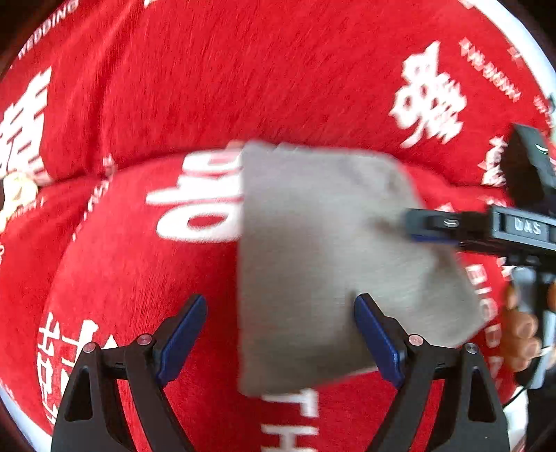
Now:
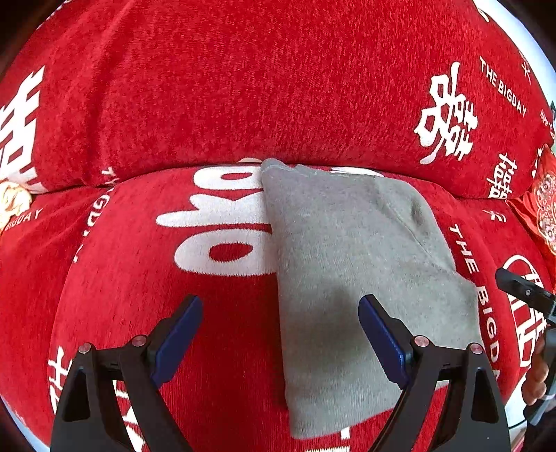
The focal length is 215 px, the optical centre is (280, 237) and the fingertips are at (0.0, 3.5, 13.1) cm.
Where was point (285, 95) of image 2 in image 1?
[261, 83]
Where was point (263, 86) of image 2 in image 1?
[240, 76]
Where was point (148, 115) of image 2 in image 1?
[142, 107]
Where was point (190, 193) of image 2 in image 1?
[177, 174]
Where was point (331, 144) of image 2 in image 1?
[308, 127]
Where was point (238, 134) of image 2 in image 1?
[220, 121]
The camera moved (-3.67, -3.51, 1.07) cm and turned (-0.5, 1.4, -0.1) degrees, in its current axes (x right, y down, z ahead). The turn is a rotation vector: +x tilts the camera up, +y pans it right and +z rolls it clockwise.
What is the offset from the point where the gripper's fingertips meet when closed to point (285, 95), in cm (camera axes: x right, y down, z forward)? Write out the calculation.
Match in image 1: (261, 83)
Lens distortion: too large to triangulate
Depth by eye: about 21.5 cm
Right of the camera: about 0.6 cm
Down from the camera: about -16.9 cm
From the fingertips = (right, down, depth) - fingertips = (0.6, -16.9, 21.5) - (0.0, 3.5, 13.1) = (0.6, -20.4, 8.4) cm
Between the fingers? no
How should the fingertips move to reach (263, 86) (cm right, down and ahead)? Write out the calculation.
Match in image 1: (240, 76)
Lens distortion: too large to triangulate
Depth by eye: about 20.3 cm
Right of the camera: about -1.9 cm
Down from the camera: about -17.5 cm
From the fingertips = (right, down, depth) - fingertips = (-1.9, -17.5, 20.3) - (0.0, 3.5, 13.1) = (-1.9, -21.0, 7.2) cm
Between the fingers? no
